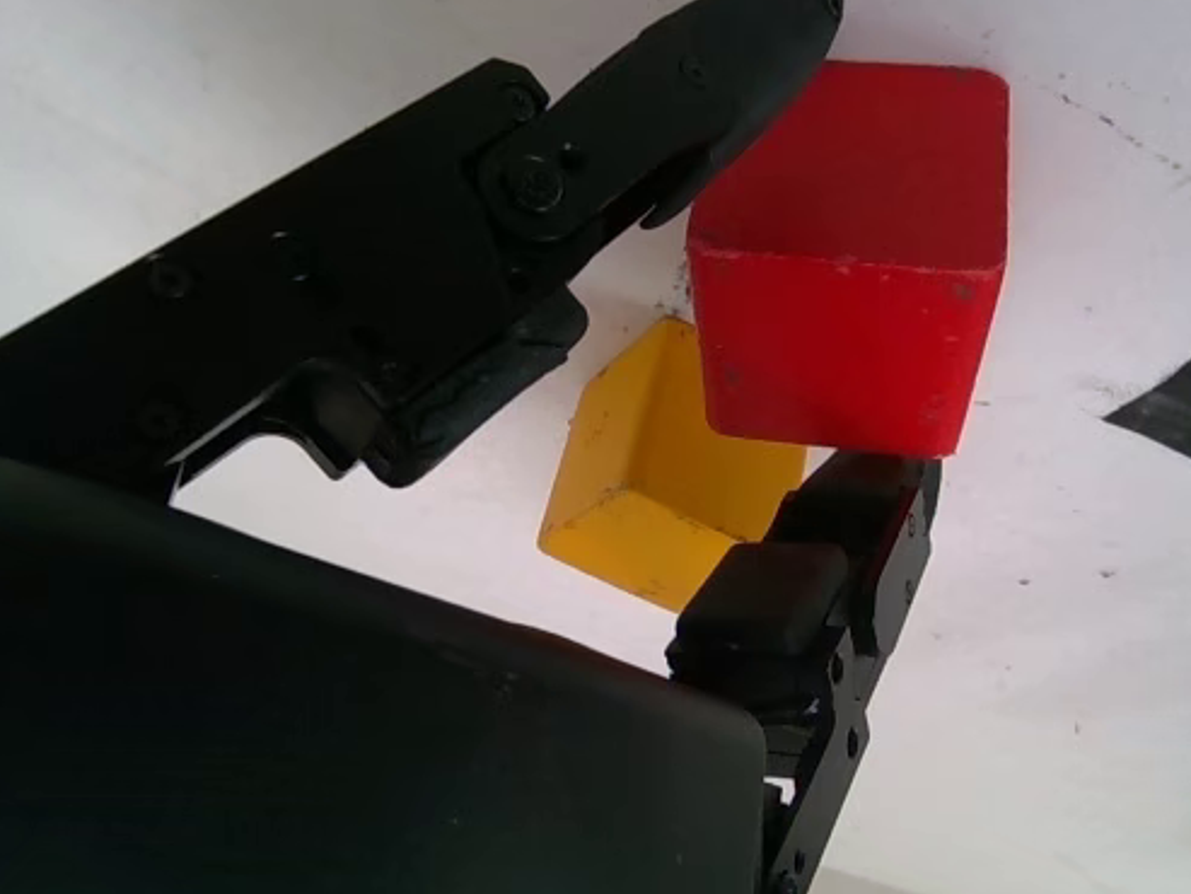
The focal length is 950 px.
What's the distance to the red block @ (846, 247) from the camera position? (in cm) 13.7 cm
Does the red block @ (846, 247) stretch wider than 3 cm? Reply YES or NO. YES
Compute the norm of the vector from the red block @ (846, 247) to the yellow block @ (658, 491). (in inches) 3.3 in
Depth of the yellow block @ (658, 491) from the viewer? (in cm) 20.7 cm
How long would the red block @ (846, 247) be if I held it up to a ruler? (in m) 0.064 m
